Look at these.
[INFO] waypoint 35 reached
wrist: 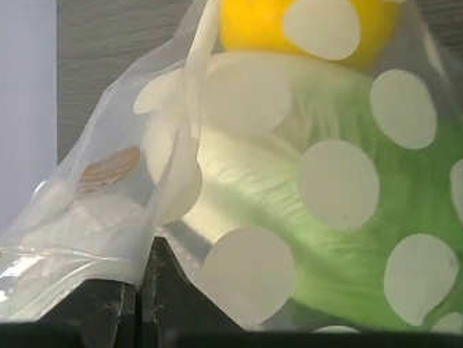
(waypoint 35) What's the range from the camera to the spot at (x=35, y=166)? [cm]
71.6 cm
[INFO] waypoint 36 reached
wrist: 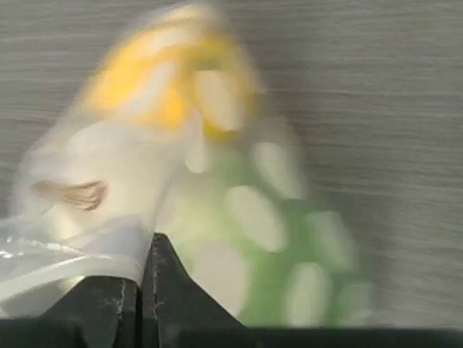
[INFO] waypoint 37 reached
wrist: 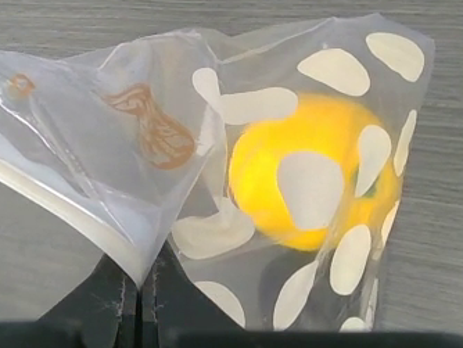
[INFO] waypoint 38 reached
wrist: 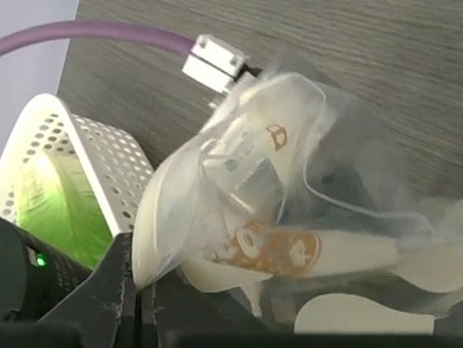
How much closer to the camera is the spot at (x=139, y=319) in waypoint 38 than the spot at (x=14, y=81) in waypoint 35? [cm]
59.6 cm
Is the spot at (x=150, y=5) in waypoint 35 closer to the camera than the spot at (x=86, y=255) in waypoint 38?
no
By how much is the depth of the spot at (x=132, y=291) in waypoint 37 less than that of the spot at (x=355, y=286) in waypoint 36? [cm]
23.9 cm
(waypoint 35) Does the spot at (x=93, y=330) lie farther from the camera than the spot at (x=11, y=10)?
no
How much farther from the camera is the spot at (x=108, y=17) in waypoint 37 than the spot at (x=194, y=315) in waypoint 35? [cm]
28.8 cm
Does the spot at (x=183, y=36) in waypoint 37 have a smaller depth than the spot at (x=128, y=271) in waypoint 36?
no
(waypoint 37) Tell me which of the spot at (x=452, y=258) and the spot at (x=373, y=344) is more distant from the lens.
the spot at (x=452, y=258)
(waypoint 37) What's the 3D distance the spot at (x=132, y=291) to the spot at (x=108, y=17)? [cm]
31.5 cm
